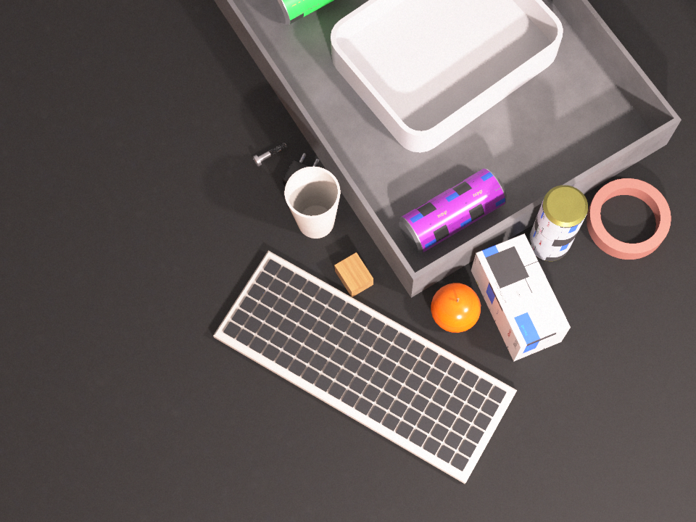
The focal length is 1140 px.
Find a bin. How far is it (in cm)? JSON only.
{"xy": [441, 60], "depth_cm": 154.9}
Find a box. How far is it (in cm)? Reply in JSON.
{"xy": [519, 297], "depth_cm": 137.2}
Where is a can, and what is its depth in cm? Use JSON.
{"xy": [452, 210], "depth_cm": 142.7}
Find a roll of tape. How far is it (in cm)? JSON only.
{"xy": [641, 193], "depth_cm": 147.1}
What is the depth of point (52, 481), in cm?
138.3
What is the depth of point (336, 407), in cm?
139.3
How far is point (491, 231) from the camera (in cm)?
139.6
